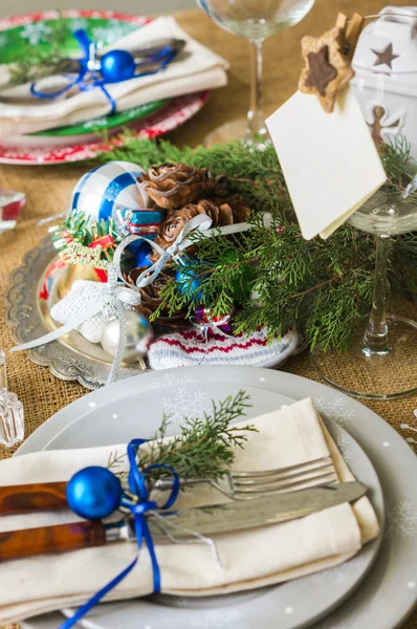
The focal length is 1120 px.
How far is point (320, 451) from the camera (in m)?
0.650
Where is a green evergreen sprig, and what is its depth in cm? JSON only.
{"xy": [198, 441], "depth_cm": 64.9}
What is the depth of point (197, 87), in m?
1.114
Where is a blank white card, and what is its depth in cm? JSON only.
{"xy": [325, 159], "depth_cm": 66.4}
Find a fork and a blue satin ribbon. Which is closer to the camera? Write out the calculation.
Fork: pixel (264, 479), depth ≈ 64.0 cm
Blue satin ribbon: pixel (95, 73), depth ≈ 112.2 cm
Compare the depths: 64.0 < 112.2
Closer to the camera: fork
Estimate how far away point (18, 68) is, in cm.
113.3
